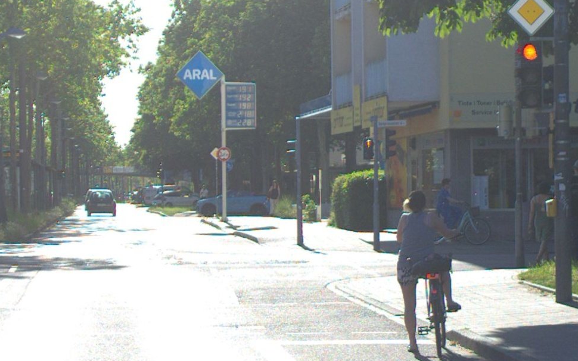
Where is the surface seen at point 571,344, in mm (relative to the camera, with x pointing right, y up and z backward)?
(2556, -1476, -18465)

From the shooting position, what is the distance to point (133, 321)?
2315cm

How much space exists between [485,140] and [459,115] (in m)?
1.01

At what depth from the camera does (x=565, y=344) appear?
18.6 meters

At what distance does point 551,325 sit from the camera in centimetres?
2061

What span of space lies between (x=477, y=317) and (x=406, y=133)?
30.8 meters

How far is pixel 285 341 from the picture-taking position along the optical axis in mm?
20236

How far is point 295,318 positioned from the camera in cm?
2349

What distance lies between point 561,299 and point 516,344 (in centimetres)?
613

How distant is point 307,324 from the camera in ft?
74.1

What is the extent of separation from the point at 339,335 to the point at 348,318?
2.21 metres

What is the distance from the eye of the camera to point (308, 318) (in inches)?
922

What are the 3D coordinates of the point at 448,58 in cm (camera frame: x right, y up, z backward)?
(437, 332, -5599)

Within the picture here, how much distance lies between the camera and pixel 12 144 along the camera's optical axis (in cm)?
6434

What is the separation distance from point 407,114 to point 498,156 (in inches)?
430

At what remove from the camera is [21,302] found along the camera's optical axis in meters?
26.6

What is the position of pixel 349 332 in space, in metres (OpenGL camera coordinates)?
(0.64, -1.60, -21.69)
